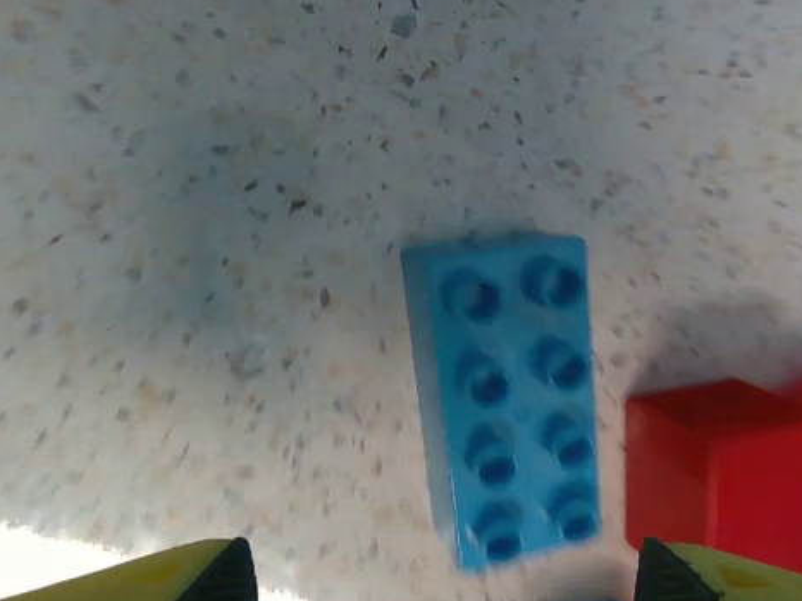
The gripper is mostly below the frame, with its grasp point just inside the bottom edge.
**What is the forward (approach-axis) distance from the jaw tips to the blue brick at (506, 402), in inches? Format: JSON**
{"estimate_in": 1.6}

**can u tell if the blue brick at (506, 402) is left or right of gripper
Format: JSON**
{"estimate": "right"}

